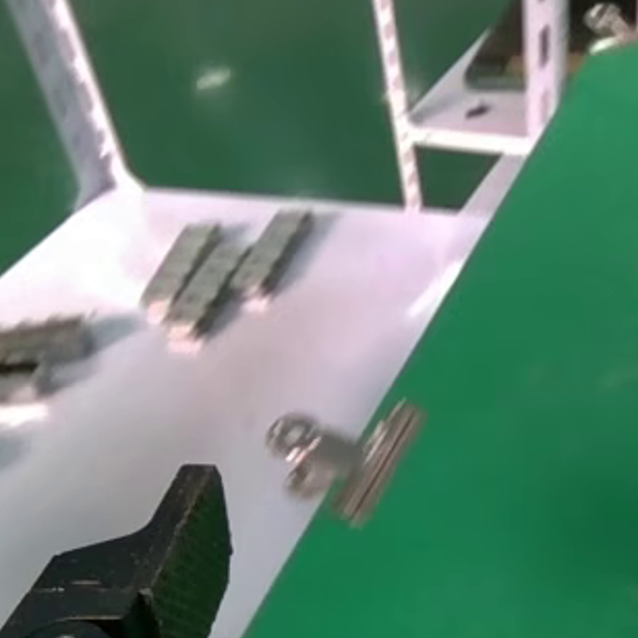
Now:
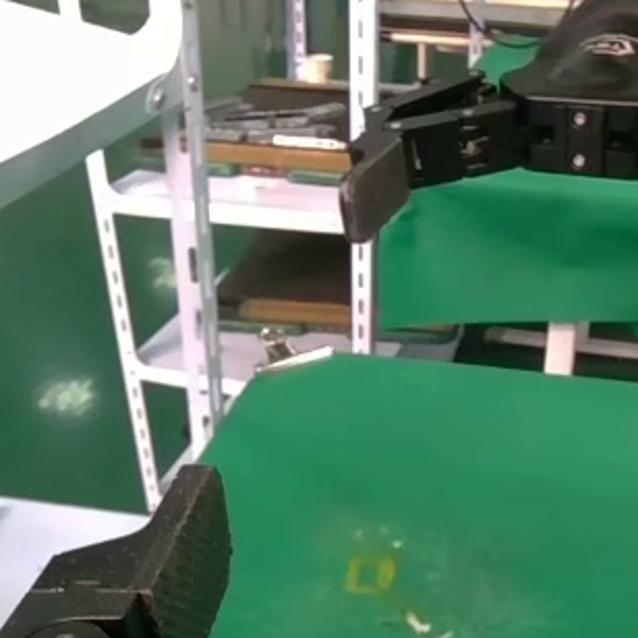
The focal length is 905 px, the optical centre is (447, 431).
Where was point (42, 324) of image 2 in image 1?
[302, 117]
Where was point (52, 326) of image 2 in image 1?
[312, 118]
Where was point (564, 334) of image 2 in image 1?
out of view
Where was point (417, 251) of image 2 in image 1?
out of view
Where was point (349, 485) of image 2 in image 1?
out of view
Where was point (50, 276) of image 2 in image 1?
[305, 71]
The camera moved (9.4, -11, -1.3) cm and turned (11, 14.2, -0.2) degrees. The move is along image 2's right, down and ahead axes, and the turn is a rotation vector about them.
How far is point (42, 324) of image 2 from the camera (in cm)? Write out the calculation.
Match in image 1: (302, 117)
Lens distortion: small
With the camera's turn undone = (302, 117) rotated by (-11, -14.2, 0.2) degrees = (71, 286)
Disparity in y = 286 - 324 = -38 px
Pixels from centre = 286 - 431 = -145 px
Depth = (focal length * move down - pixels from centre * move ahead) / disparity = (905 * (-11) - (-145) * (-1.3)) / (-38) = (-9955 - 188.5) / (-38) = -10143.5 / (-38) = 266.9 cm
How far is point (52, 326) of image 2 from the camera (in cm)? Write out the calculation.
Match in image 1: (312, 118)
Lens distortion: small
With the camera's turn undone = (312, 118) rotated by (-11, -14.2, 0.2) degrees = (82, 288)
Disparity in y = 288 - 326 = -38 px
Pixels from centre = 288 - 431 = -143 px
Depth = (focal length * move down - pixels from centre * move ahead) / disparity = (905 * (-11) - (-143) * (-1.3)) / (-38) = (-9955 - 185.9) / (-38) = -10140.9 / (-38) = 266.9 cm
